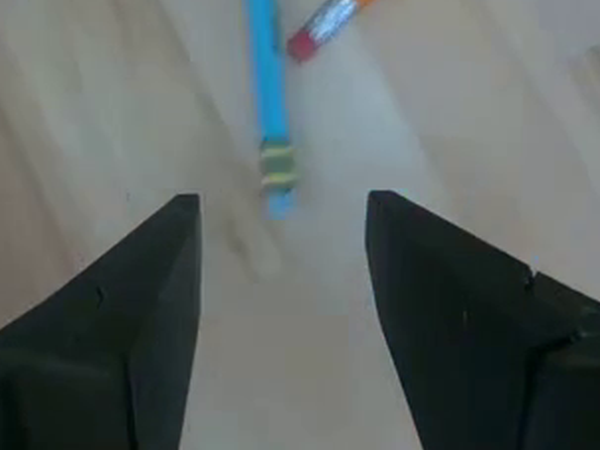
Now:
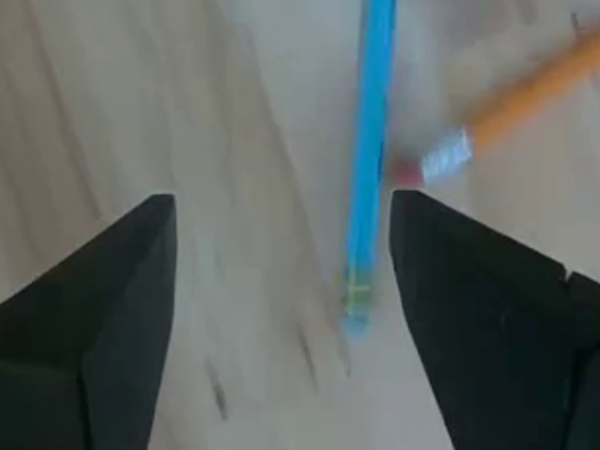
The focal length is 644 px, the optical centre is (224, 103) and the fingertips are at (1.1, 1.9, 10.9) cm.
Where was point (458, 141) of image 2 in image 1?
[343, 3]
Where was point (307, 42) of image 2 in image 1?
out of view
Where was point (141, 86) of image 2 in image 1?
[42, 9]
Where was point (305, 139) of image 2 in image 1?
[200, 28]
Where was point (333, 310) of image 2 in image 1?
[257, 193]
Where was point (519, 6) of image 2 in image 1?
out of view
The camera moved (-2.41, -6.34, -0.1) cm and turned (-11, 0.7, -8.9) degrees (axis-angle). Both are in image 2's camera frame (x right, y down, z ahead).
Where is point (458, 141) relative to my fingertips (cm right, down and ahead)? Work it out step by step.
Match in image 1: (343, 3)
Lens distortion: small
With the camera's turn undone = (343, 3) rotated by (11, -0.7, 8.9) degrees = (365, -108)
Disparity in y = -108 - 141 = -249 px
Pixels from centre = -108 - 103 = -211 px
Depth = (focal length × move down - pixels from centre × move ahead) / disparity = (644 × (-6.34) - (-211) × (-0.1)) / (-249) = (-4082.96 - 21.1) / (-249) = -4104.06 / (-249) = 16.5 cm
Right of the camera = (x - centre x) × depth / focal length = (458 - 224) × 16.5 / 644 = 6.0 cm
Down from the camera = (y - centre y) × depth / focal length = (141 - 103) × 16.5 / 644 = 1.0 cm
From the fingertips = (right, down, depth) - fingertips = (6.0, 1.0, 16.5) - (1.1, 1.9, 10.9) = (4.9, -0.9, 5.6) cm
Is that point where the fingertips would close? no
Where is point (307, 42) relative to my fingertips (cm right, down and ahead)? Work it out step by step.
Match in image 1: out of view, so can't triangulate
Estimated depth ≈ 17.1 cm
Right of the camera = (x - centre x) × depth / focal length = (307 - 224) × 17.1 / 644 = 2.2 cm
Down from the camera = (y - centre y) × depth / focal length = (42 - 103) × 17.1 / 644 = -1.6 cm
From the fingertips = (right, down, depth) - fingertips = (2.2, -1.6, 17.1) - (1.1, 1.9, 10.9) = (1.1, -3.5, 6.2) cm
Is that point where the fingertips would close? no
